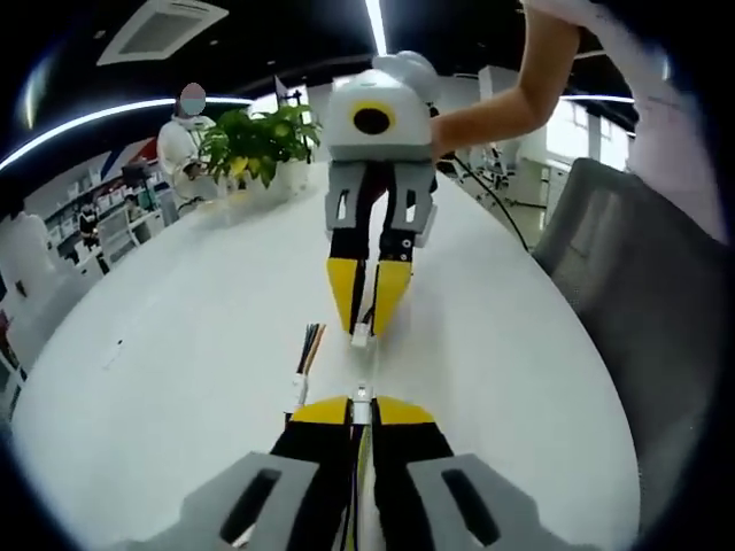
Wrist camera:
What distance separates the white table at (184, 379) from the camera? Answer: 17.2 centimeters
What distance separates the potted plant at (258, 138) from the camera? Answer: 50.3 centimeters
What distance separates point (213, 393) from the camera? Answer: 16.2 centimeters
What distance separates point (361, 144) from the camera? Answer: 14.7 centimeters
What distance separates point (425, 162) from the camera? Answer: 17.0 centimeters
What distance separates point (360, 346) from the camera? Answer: 15.1 centimeters
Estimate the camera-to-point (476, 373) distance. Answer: 16.3 centimeters
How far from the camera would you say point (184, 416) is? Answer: 13.9 centimeters
